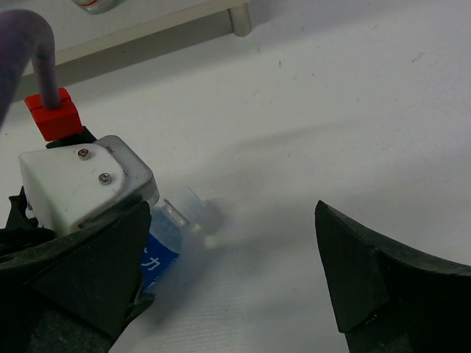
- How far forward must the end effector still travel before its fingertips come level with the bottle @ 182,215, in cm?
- 7.5 cm.
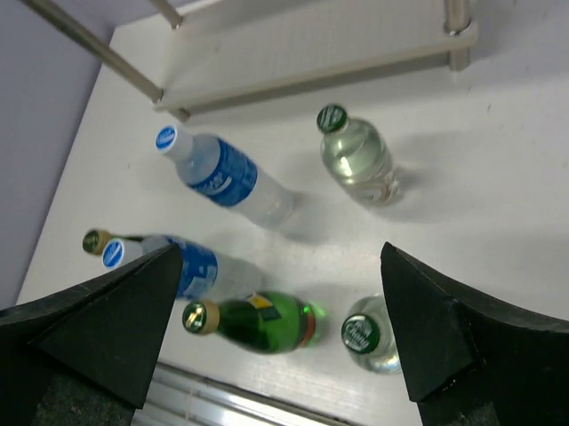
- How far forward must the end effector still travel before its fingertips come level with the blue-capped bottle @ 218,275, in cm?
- 11.3 cm.
